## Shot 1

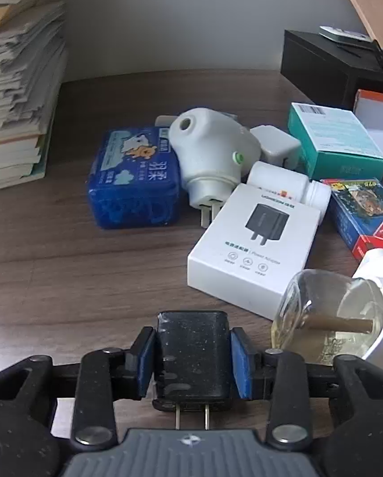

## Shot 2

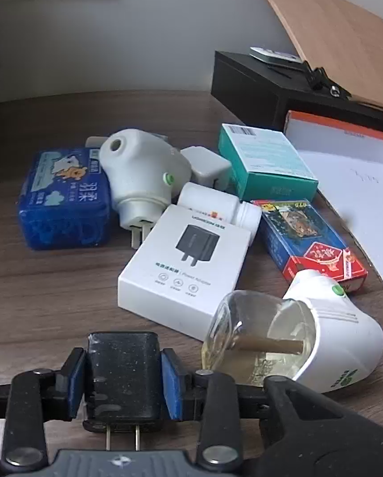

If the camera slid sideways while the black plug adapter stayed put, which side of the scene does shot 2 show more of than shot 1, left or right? right
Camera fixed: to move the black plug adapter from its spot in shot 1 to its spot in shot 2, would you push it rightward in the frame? no
